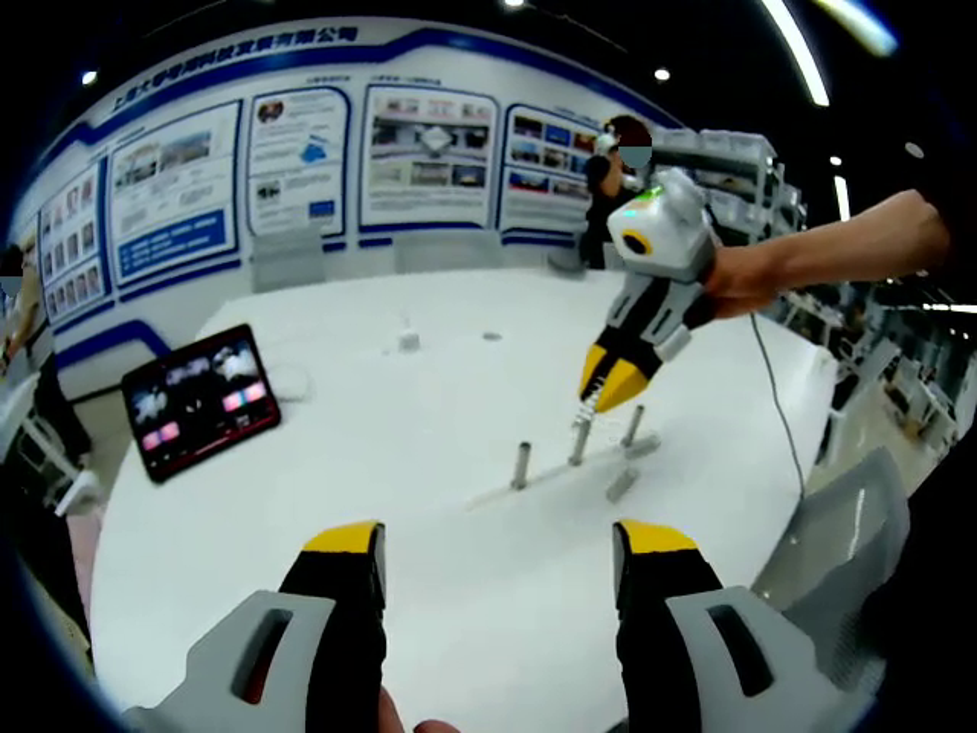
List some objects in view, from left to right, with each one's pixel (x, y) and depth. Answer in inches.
- grey chair: [296, 258]; 60.2 in
- grey chair: [458, 249]; 45.0 in
- metal peg: [519, 478]; 12.3 in
- metal peg: [576, 458]; 13.8 in
- grey chair: [612, 260]; 59.9 in
- white storage bin: [666, 138]; 76.6 in
- white storage bin: [731, 211]; 68.2 in

